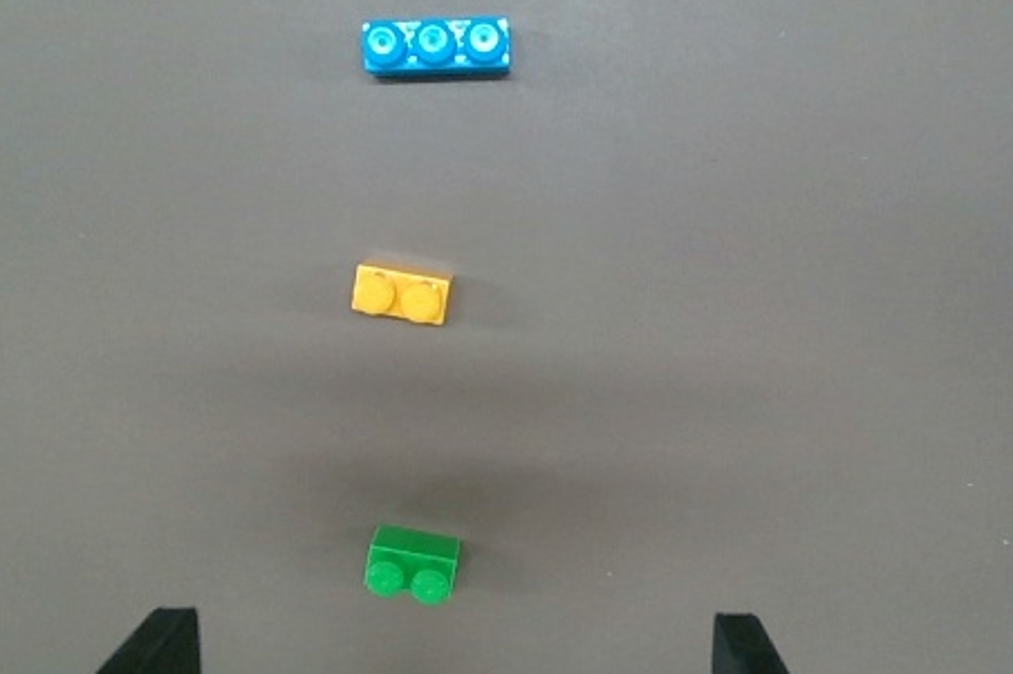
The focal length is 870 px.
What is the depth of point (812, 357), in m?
0.630
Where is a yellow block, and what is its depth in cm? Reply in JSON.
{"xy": [404, 294], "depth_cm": 57.7}
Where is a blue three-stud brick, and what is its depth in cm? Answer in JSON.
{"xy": [433, 48], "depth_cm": 54.8}
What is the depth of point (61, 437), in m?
0.639
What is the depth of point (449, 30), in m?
0.547
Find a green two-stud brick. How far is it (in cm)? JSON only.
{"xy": [417, 563], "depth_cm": 61.4}
